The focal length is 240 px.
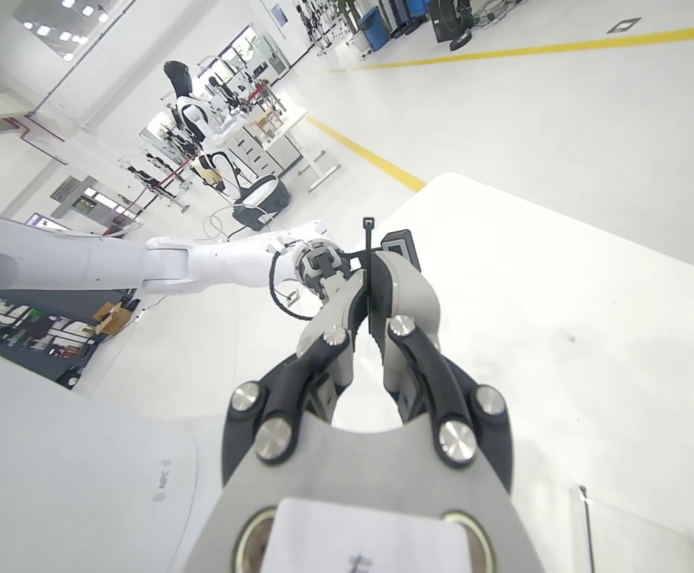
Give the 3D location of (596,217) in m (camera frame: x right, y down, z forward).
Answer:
(1.021, -0.223, 1.079)

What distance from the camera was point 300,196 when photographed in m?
2.856

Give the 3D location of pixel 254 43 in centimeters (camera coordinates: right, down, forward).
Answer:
(-267.8, -530.4, 571.3)

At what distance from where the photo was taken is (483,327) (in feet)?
1.417

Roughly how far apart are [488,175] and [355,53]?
5287 mm

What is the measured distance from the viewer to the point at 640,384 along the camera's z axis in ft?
0.994

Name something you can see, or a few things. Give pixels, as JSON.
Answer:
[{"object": "zip tie", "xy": [367, 254]}]

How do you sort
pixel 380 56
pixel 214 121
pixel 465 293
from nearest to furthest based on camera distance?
pixel 465 293, pixel 214 121, pixel 380 56

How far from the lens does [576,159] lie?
1282mm

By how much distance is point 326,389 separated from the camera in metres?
0.079

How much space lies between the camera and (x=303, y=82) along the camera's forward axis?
5823 mm

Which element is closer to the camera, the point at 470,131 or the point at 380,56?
the point at 470,131

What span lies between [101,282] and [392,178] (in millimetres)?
1974

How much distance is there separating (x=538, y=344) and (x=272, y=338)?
1815 mm

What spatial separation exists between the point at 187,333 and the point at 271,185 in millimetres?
1860

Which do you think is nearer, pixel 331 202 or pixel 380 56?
pixel 331 202

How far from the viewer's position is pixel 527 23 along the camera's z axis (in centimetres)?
226.5

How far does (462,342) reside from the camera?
43.6cm
